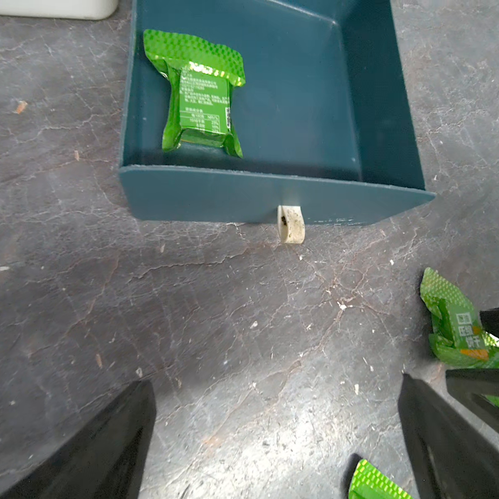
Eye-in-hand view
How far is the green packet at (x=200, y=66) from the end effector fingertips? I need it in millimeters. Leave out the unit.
201
